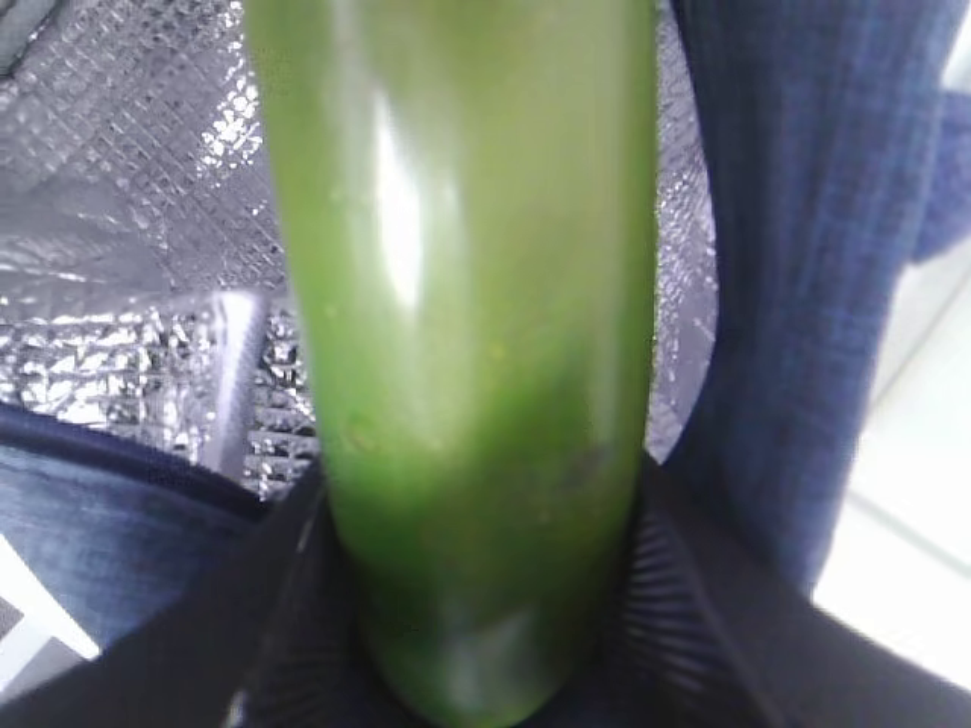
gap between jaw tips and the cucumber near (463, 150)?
~67 millimetres.
